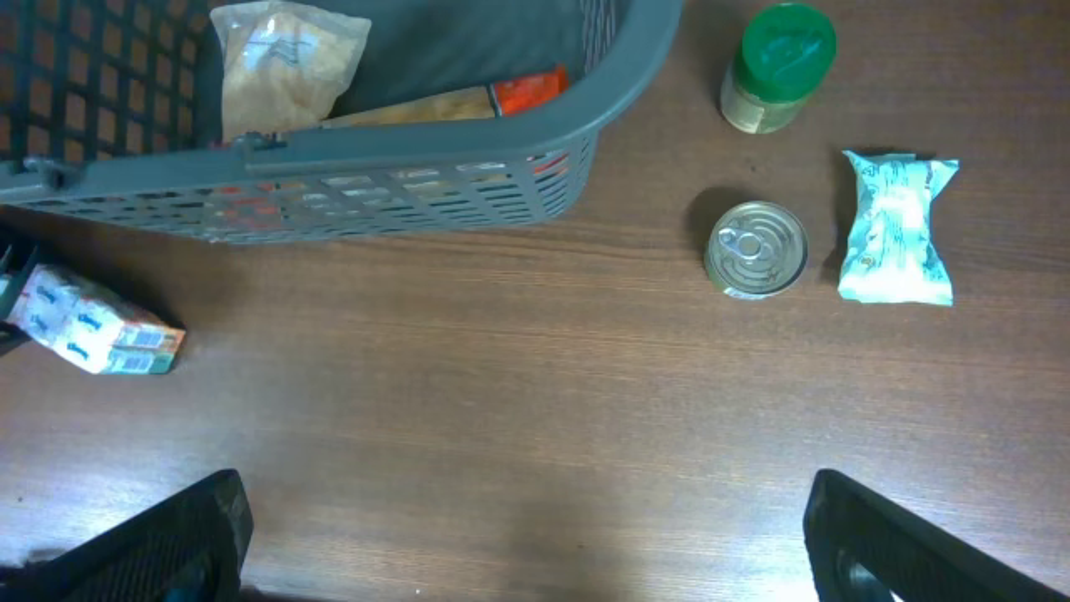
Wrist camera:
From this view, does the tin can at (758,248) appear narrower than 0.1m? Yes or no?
yes

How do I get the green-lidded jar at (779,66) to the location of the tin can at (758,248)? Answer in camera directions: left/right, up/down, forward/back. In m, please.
left 0.000m, down 0.129m, forward 0.039m

